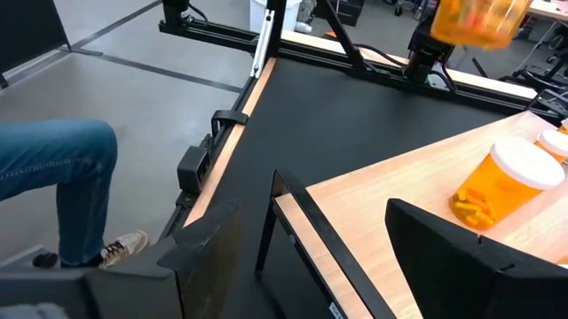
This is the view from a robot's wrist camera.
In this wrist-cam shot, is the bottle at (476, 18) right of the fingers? Yes.
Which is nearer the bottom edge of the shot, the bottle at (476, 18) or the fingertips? The fingertips are nearer the bottom of the shot than the bottle at (476, 18).
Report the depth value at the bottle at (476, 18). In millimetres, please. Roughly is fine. In camera coordinates, the bottle at (476, 18) has a depth of 137 mm.
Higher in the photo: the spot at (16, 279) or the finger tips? The finger tips are higher in the photo.
